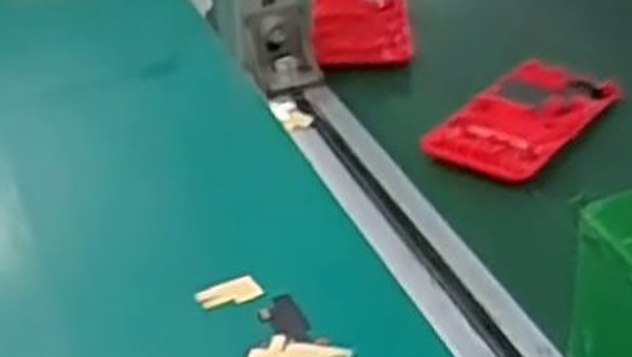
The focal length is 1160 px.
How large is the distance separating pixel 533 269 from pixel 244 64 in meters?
0.217

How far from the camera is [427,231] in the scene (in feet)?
1.750

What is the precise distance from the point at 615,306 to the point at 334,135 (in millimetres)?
278

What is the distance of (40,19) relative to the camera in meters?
0.848

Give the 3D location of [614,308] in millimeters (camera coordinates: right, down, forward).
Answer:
(97, 42, 373)

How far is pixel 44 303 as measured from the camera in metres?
1.141

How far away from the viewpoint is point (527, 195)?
1.885 ft

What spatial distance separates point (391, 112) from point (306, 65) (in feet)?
0.197

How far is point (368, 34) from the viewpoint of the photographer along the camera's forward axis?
0.692 metres

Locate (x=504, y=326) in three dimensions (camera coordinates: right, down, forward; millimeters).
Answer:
(79, 62, 480)

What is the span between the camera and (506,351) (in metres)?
0.470

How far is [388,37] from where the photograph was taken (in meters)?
0.690

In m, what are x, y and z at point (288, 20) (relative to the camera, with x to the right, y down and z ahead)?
(-0.016, -0.090, 0.659)

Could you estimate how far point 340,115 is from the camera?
0.637 metres

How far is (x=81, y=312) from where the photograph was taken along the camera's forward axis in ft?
3.729

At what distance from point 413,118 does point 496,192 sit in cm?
7.7
